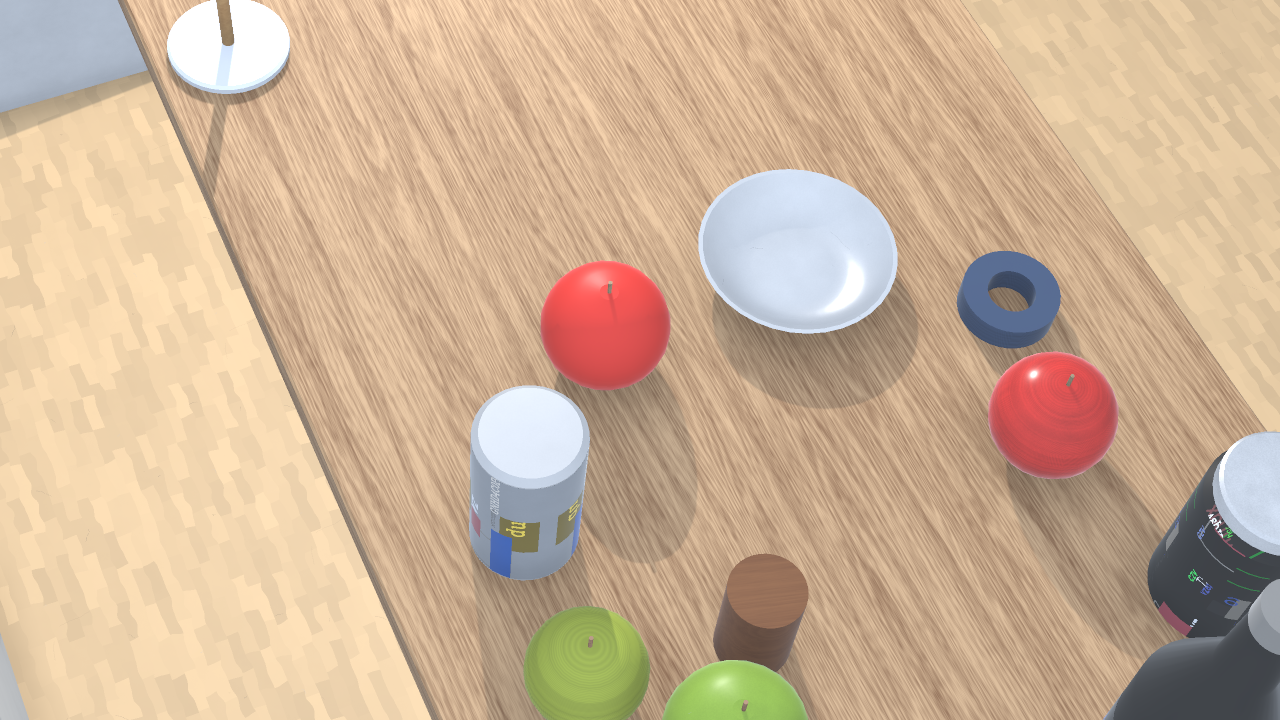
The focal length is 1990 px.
**At what distance from the camera does the cylinder near (761, 611) appear in meters?**
Around 1.11 meters.

**Tell me how far into the scene the can near (527, 481) sits, measured from the camera. In meters, please.**
Around 1.08 meters.

**Estimate the real-world distance between the point at (1155, 605) and the can near (527, 481). In meters, please.**
Around 0.40 meters.

**The point at (282, 651) or the bowl near (797, 251): which one is farther away from the camera?**
The point at (282, 651).

**The point at (1186, 294) — depth in meters?**
Around 2.50 meters.

**Farther one, the point at (1155, 605) or the point at (1115, 194)?**
The point at (1115, 194).

**Which is farther from the spot the photo was taken from, the point at (629, 233) or the point at (1077, 81)?**
The point at (1077, 81).

**need distance the bowl near (797, 251) to the cylinder near (761, 611)
In meters, please.**
Around 0.30 meters.

